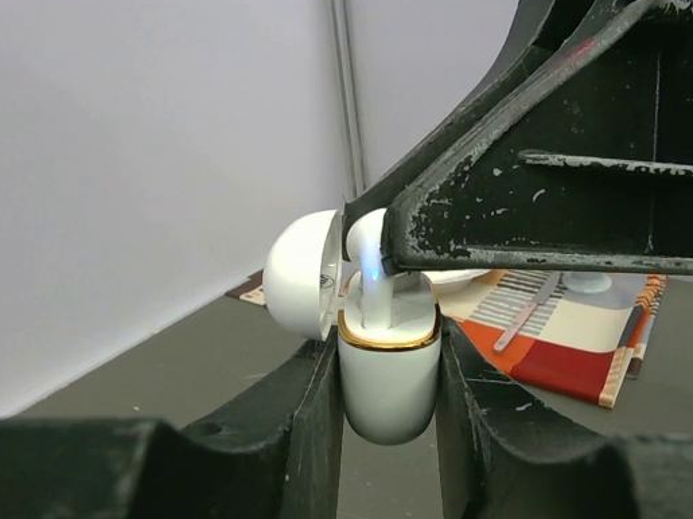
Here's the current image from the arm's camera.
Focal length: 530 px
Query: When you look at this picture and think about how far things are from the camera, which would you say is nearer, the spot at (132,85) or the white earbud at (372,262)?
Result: white earbud at (372,262)
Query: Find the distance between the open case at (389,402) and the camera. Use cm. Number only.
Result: 10.6
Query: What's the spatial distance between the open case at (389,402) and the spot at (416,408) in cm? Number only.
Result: 0.6
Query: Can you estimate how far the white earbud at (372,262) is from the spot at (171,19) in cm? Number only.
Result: 71.9
